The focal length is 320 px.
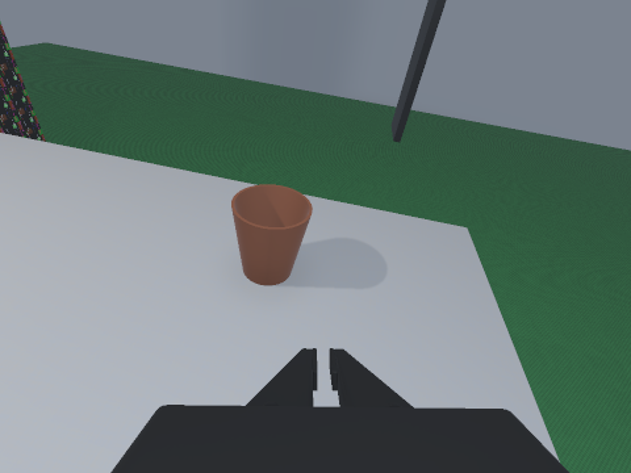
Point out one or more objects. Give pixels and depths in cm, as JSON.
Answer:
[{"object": "cup", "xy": [270, 245], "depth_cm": 30.9}]

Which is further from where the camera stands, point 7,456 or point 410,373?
point 410,373

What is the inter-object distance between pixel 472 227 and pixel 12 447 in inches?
96.66

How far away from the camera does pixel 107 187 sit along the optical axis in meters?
0.457

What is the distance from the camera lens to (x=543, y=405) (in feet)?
4.303

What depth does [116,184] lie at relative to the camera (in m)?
0.465

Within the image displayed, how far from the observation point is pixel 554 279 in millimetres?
1968

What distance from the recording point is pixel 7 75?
1.255 m

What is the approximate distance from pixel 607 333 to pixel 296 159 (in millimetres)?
2251

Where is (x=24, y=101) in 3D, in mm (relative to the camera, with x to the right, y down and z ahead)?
(-1253, -579, 1345)

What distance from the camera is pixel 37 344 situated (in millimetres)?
265

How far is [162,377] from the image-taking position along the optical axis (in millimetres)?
261

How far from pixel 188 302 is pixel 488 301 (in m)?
0.341

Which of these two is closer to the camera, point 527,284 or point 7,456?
point 7,456

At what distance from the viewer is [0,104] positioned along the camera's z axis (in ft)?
4.109

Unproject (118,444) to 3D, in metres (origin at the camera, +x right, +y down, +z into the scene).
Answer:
(-0.137, 0.146, 0.221)

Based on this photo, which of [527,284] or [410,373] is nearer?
[410,373]

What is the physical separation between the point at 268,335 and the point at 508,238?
2.367 m
